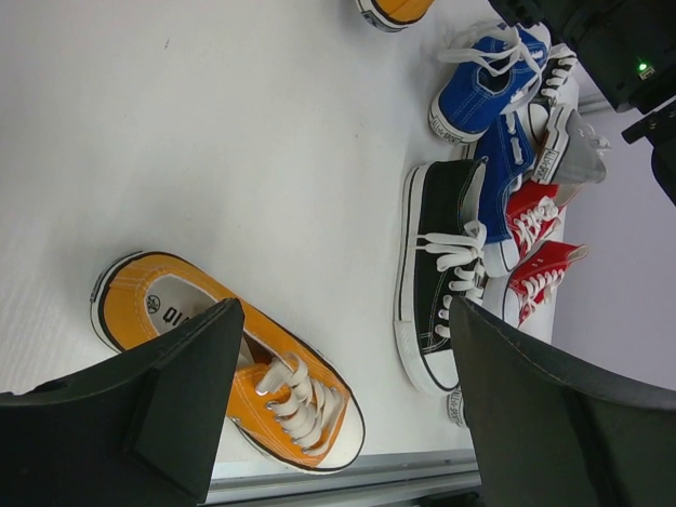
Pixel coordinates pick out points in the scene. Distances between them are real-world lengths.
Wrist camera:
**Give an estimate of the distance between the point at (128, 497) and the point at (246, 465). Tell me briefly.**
approx 28.1 centimetres

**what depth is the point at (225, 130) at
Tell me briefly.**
Estimated at 31.2 centimetres.

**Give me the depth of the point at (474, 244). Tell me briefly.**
About 40.4 centimetres.

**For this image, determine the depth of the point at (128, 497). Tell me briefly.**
Estimated at 7.6 centimetres.

